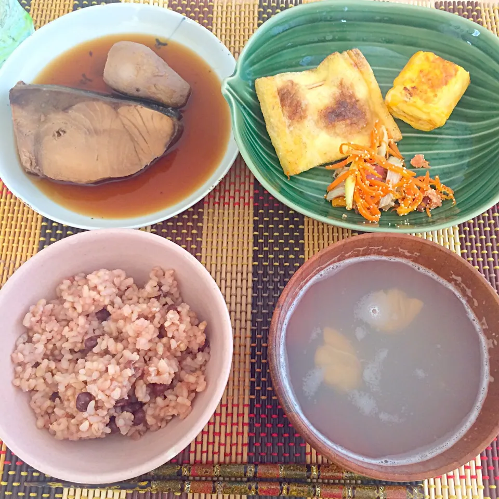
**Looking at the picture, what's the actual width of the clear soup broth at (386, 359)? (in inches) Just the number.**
4.1

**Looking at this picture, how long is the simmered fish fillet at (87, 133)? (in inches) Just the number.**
3.7

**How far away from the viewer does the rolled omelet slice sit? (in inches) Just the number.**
13.9

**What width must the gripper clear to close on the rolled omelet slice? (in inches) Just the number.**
1.6

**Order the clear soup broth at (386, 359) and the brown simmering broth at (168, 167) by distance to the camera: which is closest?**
clear soup broth

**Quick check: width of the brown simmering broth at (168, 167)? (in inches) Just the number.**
4.3

